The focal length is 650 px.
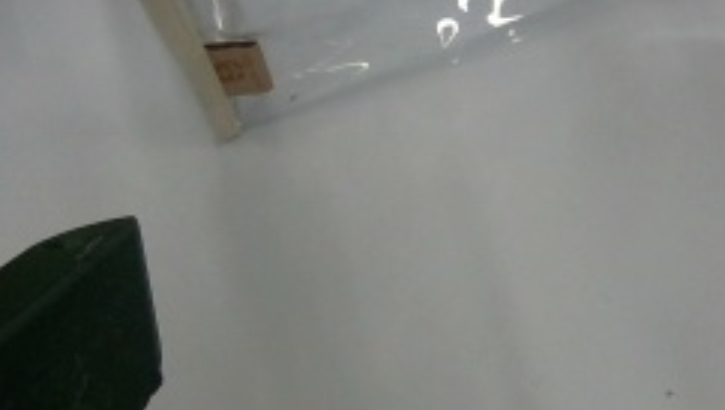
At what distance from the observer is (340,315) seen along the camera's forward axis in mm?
253

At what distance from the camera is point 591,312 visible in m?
0.239

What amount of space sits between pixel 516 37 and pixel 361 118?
0.071 metres

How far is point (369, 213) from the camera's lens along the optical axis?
25.9cm

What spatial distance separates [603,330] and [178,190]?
0.177 metres

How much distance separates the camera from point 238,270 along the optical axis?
10.35 inches

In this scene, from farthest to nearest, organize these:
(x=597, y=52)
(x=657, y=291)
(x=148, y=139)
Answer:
(x=148, y=139) > (x=597, y=52) > (x=657, y=291)

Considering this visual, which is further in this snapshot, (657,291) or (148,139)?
(148,139)

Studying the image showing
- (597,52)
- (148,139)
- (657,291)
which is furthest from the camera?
(148,139)

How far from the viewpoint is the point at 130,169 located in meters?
0.278

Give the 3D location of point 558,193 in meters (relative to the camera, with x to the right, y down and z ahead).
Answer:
(0.077, -0.005, 0.249)

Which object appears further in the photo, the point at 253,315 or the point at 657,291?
the point at 253,315

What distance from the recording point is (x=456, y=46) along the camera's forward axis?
0.267 metres

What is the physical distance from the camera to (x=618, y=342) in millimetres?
235

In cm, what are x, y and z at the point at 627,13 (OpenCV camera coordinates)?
(10.7, -7.7, 25.8)

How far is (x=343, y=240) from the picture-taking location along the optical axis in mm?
259

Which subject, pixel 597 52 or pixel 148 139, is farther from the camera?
pixel 148 139

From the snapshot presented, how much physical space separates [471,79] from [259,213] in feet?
0.331

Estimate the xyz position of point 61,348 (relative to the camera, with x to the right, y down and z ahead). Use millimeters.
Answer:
(-31, 15, 70)

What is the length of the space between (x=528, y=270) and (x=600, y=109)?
0.232 feet

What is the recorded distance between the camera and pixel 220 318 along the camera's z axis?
10.25 inches

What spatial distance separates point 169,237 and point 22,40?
11.0 cm

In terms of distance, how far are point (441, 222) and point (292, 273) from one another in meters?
0.062
